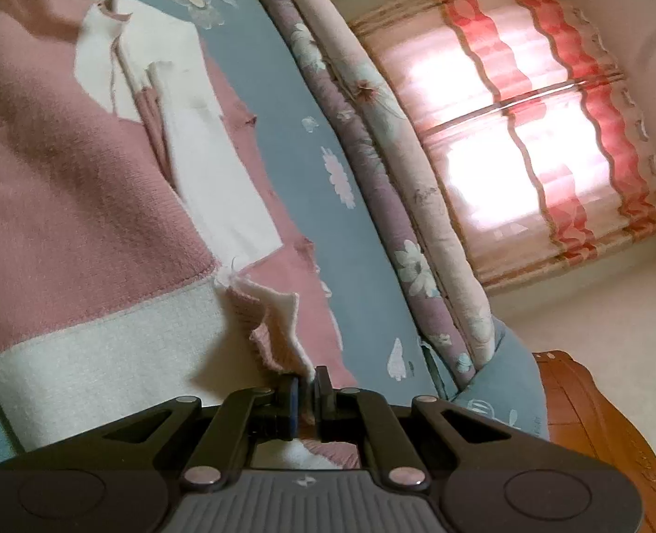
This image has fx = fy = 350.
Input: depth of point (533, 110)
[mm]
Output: 1904mm
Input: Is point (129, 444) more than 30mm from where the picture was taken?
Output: yes
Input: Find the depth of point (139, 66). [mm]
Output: 241mm
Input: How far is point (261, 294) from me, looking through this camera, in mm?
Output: 140mm
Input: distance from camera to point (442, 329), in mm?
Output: 917mm
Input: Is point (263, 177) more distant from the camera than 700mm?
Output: no
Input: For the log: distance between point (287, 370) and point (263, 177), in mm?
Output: 316mm
